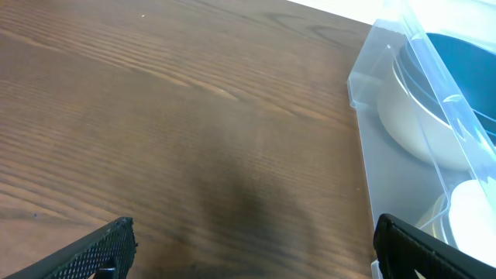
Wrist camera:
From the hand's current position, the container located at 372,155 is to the right.
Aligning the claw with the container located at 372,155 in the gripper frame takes 14.6 centimeters to the right and 7.4 centimeters down.
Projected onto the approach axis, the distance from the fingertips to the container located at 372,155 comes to 18.7 centimeters.
